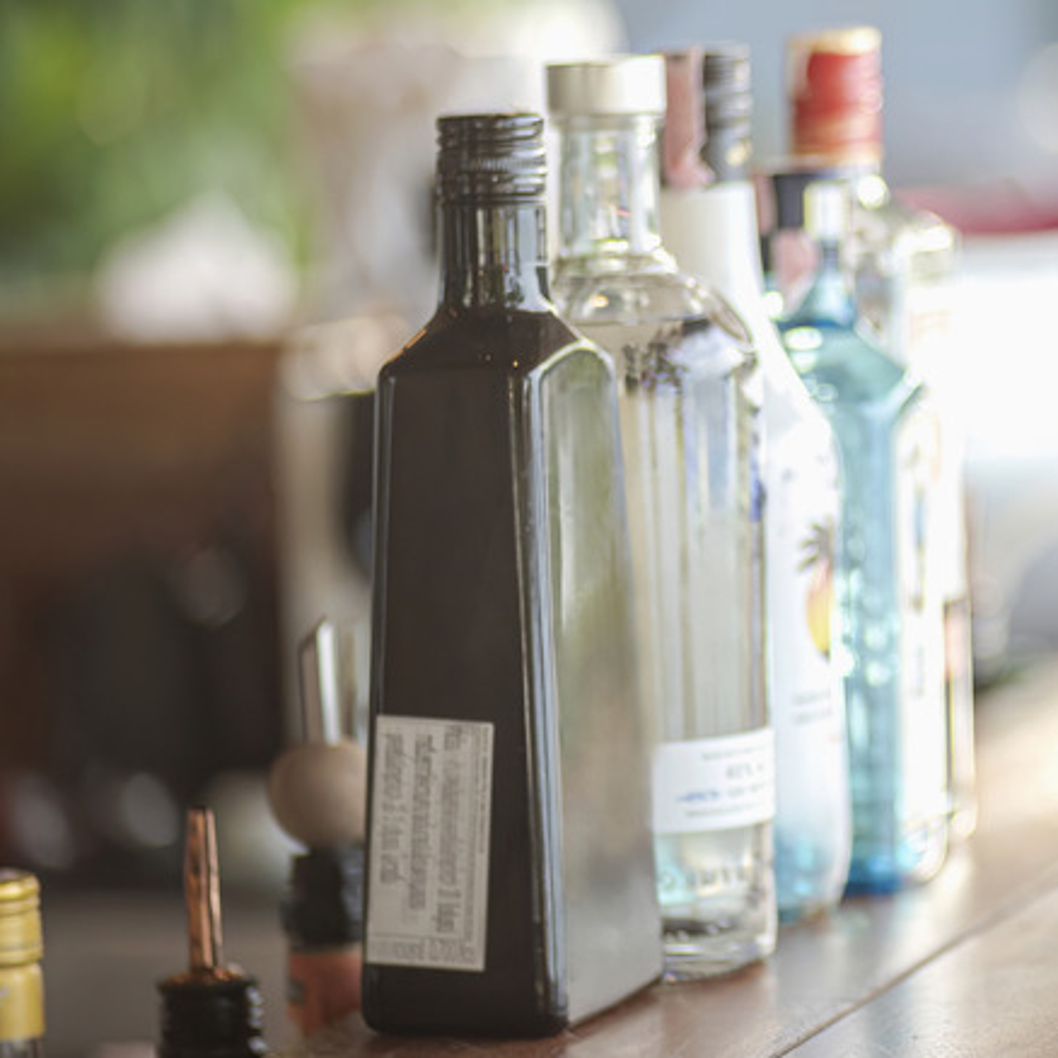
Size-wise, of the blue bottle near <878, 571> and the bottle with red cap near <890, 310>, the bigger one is the bottle with red cap.
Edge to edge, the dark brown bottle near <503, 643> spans eight centimetres.
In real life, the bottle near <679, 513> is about thirty centimetres long.
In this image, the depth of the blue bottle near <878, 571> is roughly one hundred thirty-three centimetres.
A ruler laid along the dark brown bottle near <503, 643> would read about twenty-nine centimetres.
